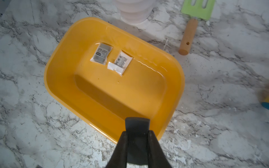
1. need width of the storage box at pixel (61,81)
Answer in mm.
Around 166mm
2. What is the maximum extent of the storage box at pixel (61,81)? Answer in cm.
Around 24cm
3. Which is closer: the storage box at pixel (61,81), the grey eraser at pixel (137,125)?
The grey eraser
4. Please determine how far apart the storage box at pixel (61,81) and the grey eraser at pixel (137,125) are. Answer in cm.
Around 20cm
